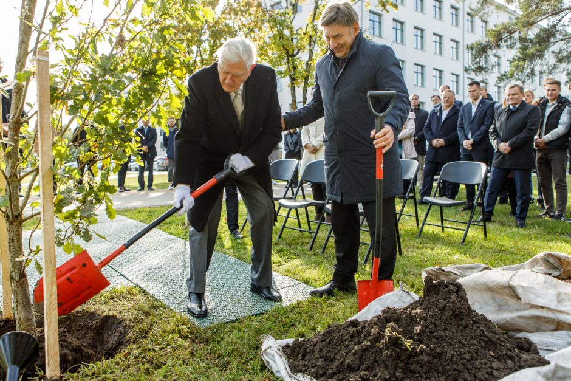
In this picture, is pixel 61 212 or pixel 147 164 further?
pixel 147 164

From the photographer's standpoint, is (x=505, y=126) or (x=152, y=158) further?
(x=152, y=158)

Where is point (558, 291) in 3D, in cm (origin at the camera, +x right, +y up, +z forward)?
(159, -59, 257)

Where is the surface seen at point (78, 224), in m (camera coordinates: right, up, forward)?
(-1.13, -0.18, 2.39)

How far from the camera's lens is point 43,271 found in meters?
2.06

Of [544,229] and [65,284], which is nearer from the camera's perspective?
[65,284]

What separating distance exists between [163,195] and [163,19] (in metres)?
8.77

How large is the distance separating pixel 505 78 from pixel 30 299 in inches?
856

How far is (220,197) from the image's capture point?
11.0ft

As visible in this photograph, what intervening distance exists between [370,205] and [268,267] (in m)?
0.96

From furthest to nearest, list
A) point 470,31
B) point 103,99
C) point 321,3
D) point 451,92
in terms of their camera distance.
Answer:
point 470,31
point 321,3
point 451,92
point 103,99

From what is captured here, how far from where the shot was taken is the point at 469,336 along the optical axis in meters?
2.24

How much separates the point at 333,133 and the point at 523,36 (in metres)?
17.3

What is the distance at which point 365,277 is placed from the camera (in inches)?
155

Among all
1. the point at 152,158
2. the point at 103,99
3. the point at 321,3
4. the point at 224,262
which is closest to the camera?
the point at 103,99

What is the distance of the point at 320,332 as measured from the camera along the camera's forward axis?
252 centimetres

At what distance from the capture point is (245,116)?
3.25 metres

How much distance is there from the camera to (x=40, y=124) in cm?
189

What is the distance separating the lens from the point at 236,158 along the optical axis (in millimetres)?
3145

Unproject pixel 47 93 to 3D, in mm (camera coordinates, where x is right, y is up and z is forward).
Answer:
(-1030, 421, 1905)

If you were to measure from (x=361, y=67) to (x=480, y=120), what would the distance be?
16.7 feet

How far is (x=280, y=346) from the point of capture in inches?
97.3

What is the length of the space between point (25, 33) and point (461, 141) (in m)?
6.89
